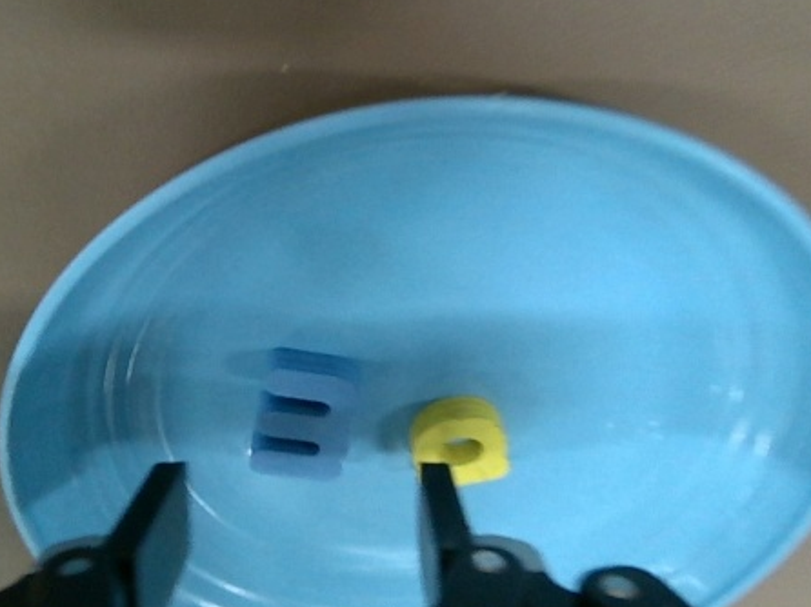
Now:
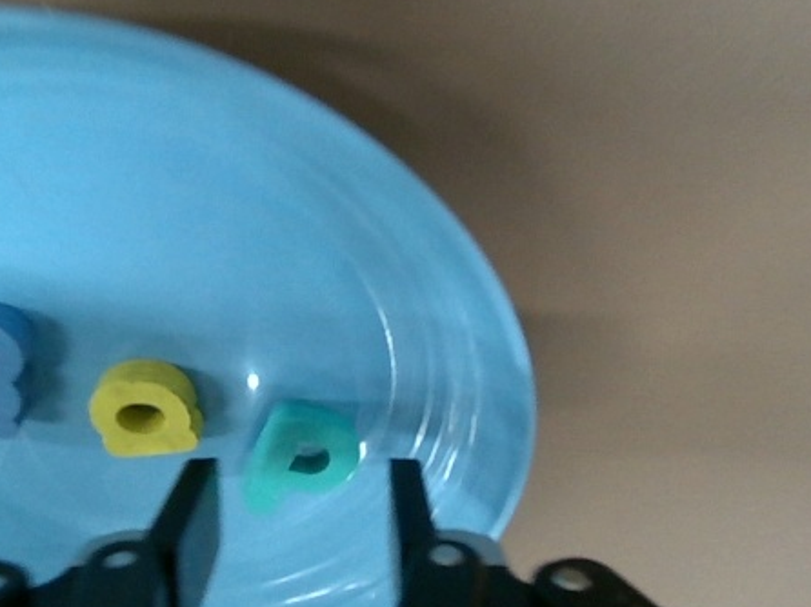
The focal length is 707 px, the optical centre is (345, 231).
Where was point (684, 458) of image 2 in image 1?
out of view
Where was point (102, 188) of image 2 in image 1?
[451, 236]
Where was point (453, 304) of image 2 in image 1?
[797, 312]
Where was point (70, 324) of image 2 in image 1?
[397, 367]
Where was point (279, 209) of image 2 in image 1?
[621, 239]
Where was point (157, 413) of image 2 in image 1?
[477, 445]
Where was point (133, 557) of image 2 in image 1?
on the gripper
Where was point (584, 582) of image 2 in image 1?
on the gripper
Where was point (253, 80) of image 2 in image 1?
[666, 125]
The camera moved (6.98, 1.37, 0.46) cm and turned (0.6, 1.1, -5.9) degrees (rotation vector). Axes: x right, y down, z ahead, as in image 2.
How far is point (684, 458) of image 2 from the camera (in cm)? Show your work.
Same point in image 1: out of view, so can't triangulate
Estimated depth ~ 19.8 cm
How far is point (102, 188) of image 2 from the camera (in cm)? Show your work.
Same point in image 1: (451, 236)
Lens distortion: small
Without the rotation = (451, 236) rotated by (-0.6, -1.1, 5.9) degrees = (436, 254)
Shift in x = 436 - 102 = 334 px
Pixels from centre = 436 - 345 = 91 px
Depth = (focal length * move right - pixels from centre * move ahead) / shift = (707 * 6.98 - 91 * 0.46) / 334 = (4934.86 - 41.86) / 334 = 4893 / 334 = 14.6 cm
